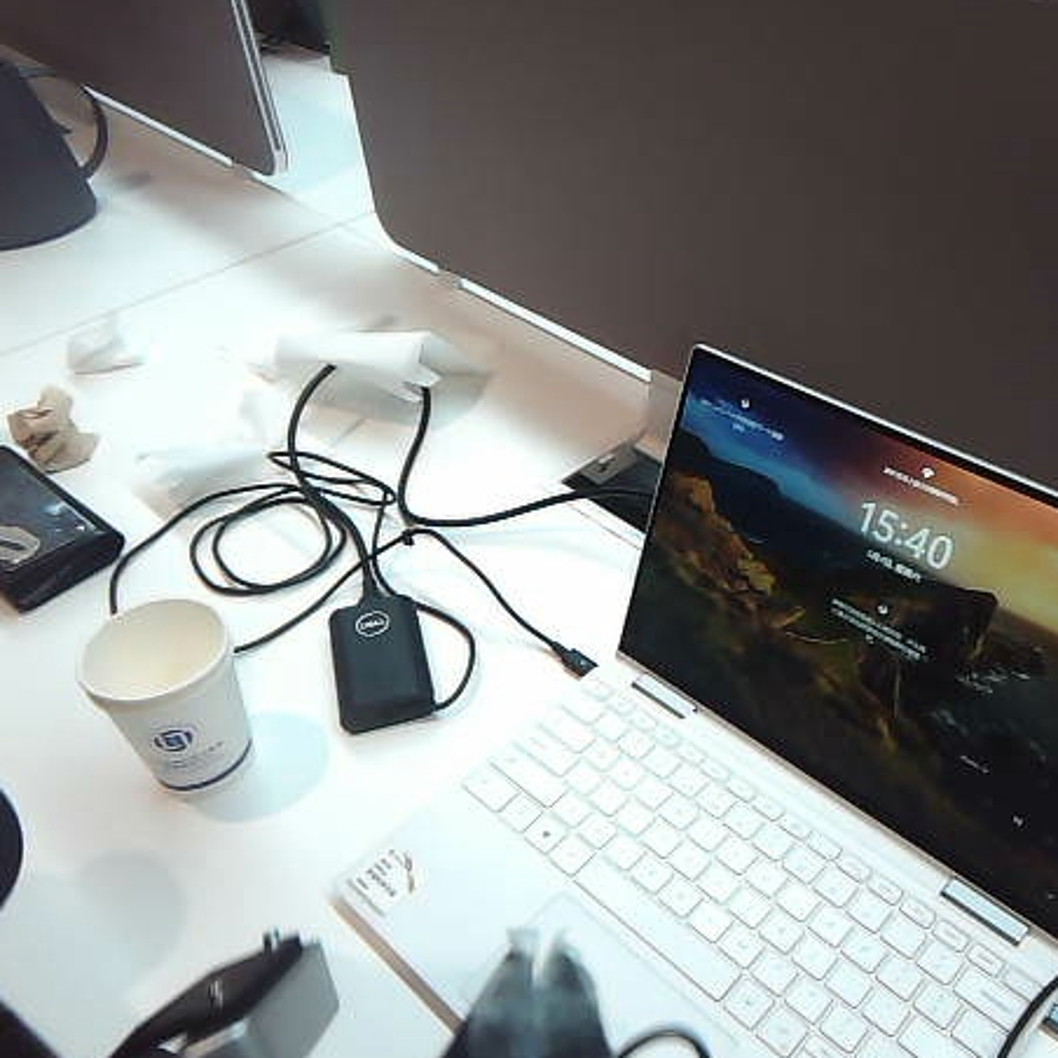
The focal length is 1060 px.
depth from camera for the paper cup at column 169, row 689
52.6 cm
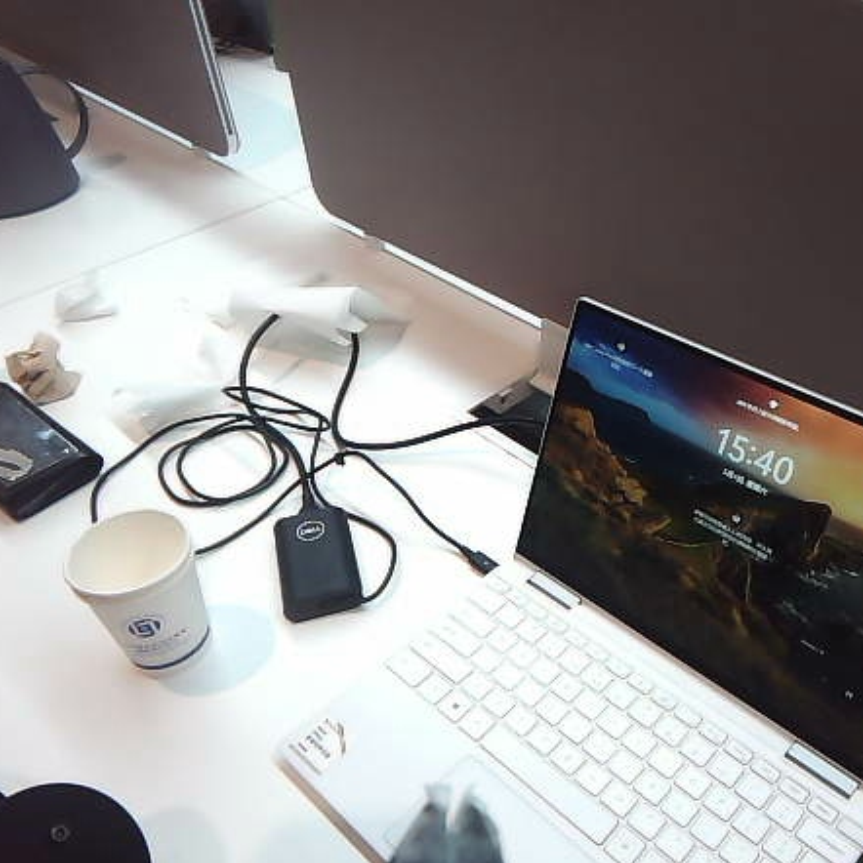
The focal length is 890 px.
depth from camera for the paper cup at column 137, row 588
52.4 cm
